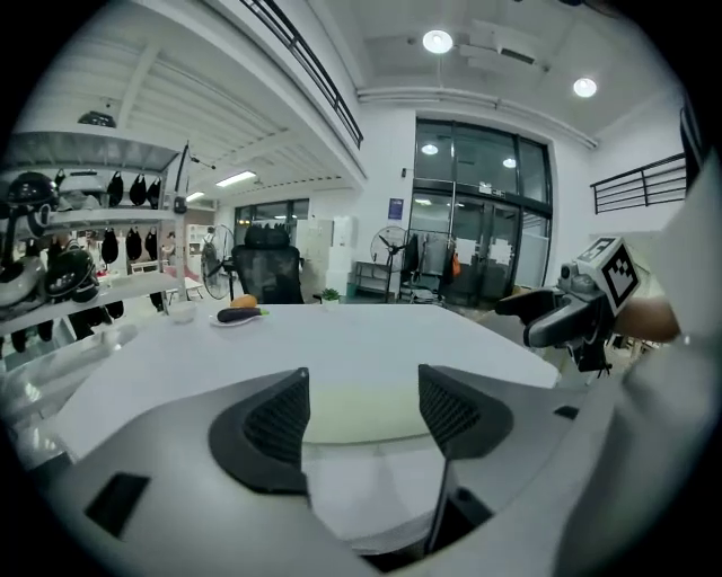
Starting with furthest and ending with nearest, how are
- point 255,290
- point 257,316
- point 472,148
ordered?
1. point 472,148
2. point 255,290
3. point 257,316

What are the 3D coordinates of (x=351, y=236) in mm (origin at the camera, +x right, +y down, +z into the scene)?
(-213, -1075, 3449)

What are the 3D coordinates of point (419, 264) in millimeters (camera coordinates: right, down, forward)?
(1231, -500, 3519)

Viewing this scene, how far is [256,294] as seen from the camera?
3.574 feet

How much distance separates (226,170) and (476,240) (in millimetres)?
5402

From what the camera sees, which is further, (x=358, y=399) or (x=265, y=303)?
(x=265, y=303)

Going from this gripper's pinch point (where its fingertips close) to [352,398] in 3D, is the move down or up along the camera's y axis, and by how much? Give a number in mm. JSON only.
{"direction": "down", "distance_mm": 137}

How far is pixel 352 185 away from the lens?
10.612 feet

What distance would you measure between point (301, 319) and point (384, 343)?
0.279m

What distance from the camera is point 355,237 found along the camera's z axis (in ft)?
11.823

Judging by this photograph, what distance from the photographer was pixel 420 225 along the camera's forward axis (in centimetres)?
348.7

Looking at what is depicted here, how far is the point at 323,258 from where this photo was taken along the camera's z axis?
3.567 m

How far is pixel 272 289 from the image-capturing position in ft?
3.845

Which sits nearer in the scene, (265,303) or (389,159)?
(265,303)

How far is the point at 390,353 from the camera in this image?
15.93 inches

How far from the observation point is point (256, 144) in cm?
191.8

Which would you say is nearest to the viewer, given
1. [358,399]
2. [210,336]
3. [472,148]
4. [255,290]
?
[358,399]

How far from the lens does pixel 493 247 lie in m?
3.157

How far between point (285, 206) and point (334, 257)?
2.443 meters

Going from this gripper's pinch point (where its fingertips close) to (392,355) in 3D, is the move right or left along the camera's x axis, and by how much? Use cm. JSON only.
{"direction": "right", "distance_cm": 6.6}

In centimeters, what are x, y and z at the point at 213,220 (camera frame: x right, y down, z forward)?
(-515.1, -235.0, 458.3)

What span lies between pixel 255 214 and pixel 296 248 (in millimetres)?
4725

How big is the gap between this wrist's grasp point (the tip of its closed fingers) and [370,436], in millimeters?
175

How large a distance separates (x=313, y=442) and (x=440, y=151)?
482.4 centimetres

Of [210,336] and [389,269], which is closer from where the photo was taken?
[210,336]

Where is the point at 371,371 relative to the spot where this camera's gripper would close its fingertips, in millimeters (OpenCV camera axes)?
(13, 122, 223)

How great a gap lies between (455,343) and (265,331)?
0.560 metres
